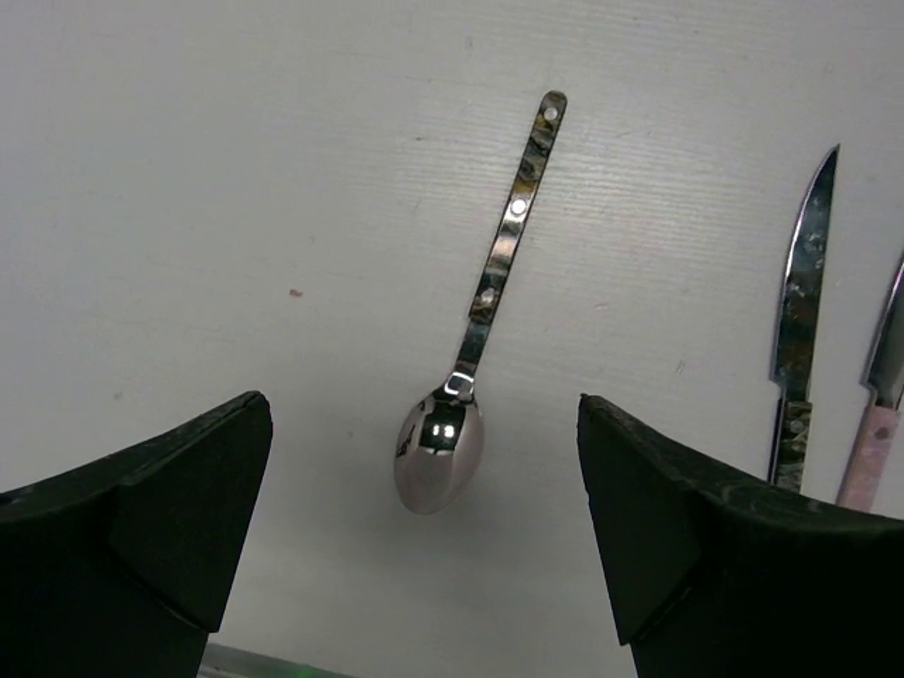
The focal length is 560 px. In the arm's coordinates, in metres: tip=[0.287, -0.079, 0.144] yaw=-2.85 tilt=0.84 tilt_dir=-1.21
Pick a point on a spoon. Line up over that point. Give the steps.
Spoon: at (441, 449)
Where the gripper would land: (452, 364)
Gap right in the image ≈ -0.004 m
Gap up in the image ≈ -0.038 m
Image right, in the arm's axes = (cos(yaw), sin(yaw)) = (cos(-2.85), sin(-2.85)) = (-0.958, -0.287)
Image up, in the arm's axes = (-sin(yaw), cos(yaw)) = (0.287, -0.958)
Move = gap right × image right + gap up × image up = -0.004 × (-0.958, -0.287) + (-0.038) × (0.287, -0.958) = (-0.007, 0.038) m
Target = tip + move = (0.287, -0.079) + (-0.007, 0.038) = (0.280, -0.041) m
Length of the move = √((-0.007)² + 0.038²) = 0.039 m
Lined up before the move (within 0.02 m)? 0.039 ≥ 0.02, so no
